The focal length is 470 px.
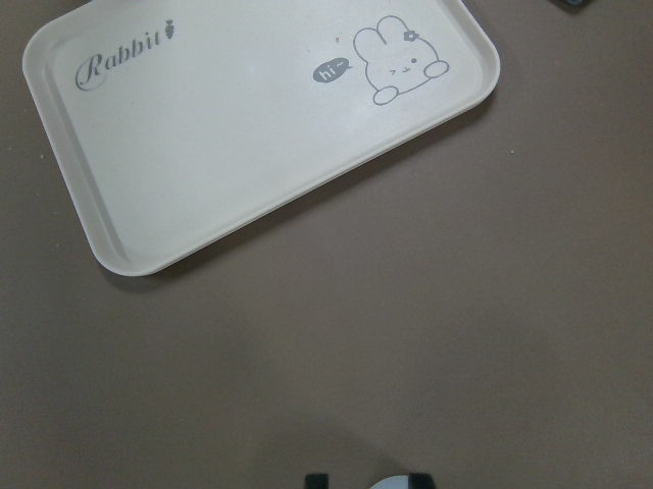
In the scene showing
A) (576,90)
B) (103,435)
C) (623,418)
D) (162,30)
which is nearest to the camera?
(623,418)

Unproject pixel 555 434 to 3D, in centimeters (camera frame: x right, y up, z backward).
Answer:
(13.3, -11.2, -27.5)

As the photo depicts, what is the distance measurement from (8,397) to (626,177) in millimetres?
430

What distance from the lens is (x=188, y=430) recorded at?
0.962 ft

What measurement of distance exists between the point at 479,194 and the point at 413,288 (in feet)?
0.255

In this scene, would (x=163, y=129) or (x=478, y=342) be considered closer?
(x=478, y=342)

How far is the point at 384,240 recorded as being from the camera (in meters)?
0.311

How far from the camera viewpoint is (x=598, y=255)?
297 mm

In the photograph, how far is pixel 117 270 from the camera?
312mm

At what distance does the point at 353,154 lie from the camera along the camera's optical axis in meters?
0.326

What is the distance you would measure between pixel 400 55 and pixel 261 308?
20.6 cm

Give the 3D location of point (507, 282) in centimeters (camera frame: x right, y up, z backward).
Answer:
(11.4, -2.5, -29.8)

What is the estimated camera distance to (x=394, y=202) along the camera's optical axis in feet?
1.040

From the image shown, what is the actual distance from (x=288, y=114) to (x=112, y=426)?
0.238m

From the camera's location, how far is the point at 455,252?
1.003 feet

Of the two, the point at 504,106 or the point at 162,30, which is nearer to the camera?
the point at 504,106

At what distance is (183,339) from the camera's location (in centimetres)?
30.7

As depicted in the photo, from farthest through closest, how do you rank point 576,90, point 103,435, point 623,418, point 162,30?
point 162,30 > point 576,90 > point 103,435 > point 623,418

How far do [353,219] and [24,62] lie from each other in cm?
28.4

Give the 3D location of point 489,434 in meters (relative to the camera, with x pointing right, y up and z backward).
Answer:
(0.095, -0.113, -0.278)

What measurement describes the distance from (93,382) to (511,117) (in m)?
0.331

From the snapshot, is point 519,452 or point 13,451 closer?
point 519,452

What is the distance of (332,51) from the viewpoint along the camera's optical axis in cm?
34.8
